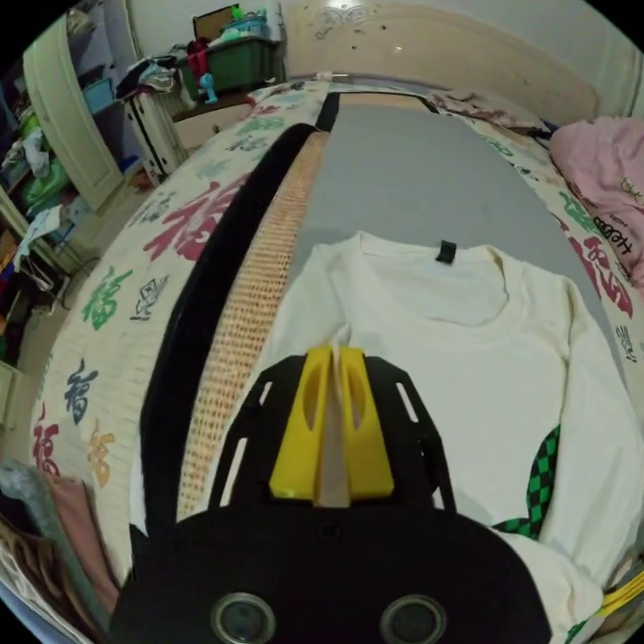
Seen from the camera, the spot at pixel (518, 372) lies at a depth of 207 millimeters.
The spot at pixel (380, 206) is at a depth of 365 millimeters.
The spot at pixel (293, 328) lies at a distance from the spot at pixel (513, 301) of about 280 millimeters.
The distance between the lens and the spot at pixel (513, 301) is 250 millimeters.
The spot at pixel (380, 206) and the spot at pixel (518, 372) sit about 317 millimeters from each other.
The depth of the spot at pixel (284, 306) is 261 millimeters.
